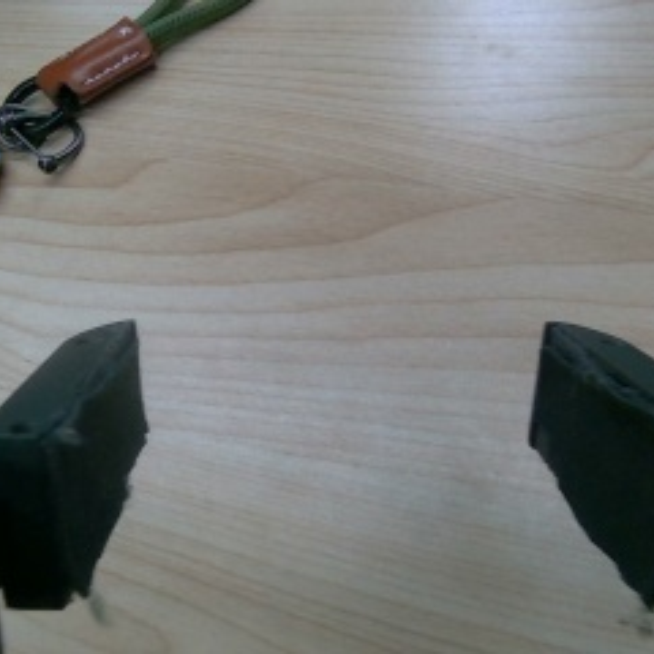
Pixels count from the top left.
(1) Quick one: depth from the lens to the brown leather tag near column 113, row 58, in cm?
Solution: 20 centimetres
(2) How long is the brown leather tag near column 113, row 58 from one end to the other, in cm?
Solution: 4 centimetres
